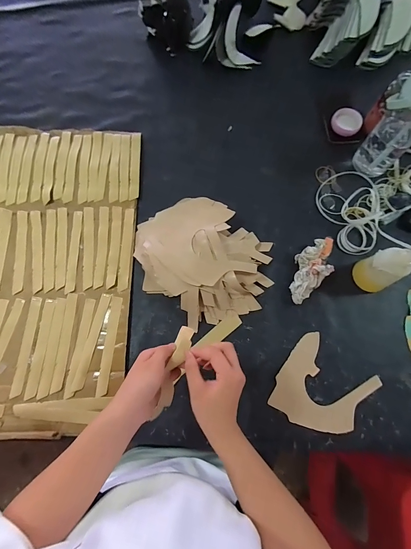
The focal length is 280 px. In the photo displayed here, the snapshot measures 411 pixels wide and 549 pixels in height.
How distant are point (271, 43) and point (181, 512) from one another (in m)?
0.972

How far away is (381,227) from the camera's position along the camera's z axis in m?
0.581

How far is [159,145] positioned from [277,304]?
43.9 cm

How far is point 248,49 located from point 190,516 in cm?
93.2

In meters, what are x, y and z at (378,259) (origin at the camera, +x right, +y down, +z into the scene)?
(0.301, -0.026, 0.481)

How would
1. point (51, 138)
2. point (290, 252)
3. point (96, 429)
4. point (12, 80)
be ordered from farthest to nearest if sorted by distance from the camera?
point (12, 80)
point (51, 138)
point (290, 252)
point (96, 429)

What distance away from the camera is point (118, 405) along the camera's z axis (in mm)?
341

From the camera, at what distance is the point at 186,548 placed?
0.233 meters

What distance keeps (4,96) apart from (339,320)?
0.928 meters

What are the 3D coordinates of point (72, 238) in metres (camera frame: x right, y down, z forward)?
(-0.271, -0.073, 0.562)

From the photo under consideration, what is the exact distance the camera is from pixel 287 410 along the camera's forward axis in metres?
0.485

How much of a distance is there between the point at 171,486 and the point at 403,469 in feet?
2.028

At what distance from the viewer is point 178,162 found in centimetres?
62.0

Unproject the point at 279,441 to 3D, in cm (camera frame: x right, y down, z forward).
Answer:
(12.6, 28.4, 46.9)

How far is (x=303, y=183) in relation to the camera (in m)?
0.613

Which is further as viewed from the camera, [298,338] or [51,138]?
[51,138]

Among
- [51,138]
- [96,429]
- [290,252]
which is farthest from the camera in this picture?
[51,138]

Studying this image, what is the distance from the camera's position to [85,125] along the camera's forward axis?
25.49 inches

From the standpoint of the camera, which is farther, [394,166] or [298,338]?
[394,166]

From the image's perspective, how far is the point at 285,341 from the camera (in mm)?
518

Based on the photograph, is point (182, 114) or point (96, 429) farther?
point (182, 114)

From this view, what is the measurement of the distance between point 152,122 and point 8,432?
2.217ft

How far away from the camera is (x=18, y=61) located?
28.06 inches
